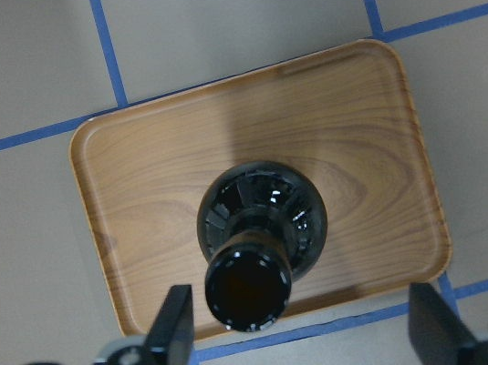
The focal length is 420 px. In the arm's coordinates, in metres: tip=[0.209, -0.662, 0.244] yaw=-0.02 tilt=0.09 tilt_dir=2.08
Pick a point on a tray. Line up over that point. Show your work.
Tray: pixel (329, 114)
Where the gripper would land: (291, 201)
Gap right in the image ≈ 0.036 m
Gap up in the image ≈ 0.083 m
Image right, in the arm's axes = (cos(yaw), sin(yaw)) = (cos(-0.02), sin(-0.02)) = (1.000, -0.020)
Image up, in the arm's axes = (-sin(yaw), cos(yaw)) = (0.020, 1.000)
Move = gap right × image right + gap up × image up = 0.036 × (1.000, -0.020) + 0.083 × (0.020, 1.000) = (0.038, 0.082) m
Target = tip + move = (0.209, -0.662) + (0.038, 0.082) = (0.247, -0.580) m
Distance to move = √(0.038² + 0.082²) = 0.090 m
Lined up before the move (within 0.02 m)? 0.090 ≥ 0.02, so no
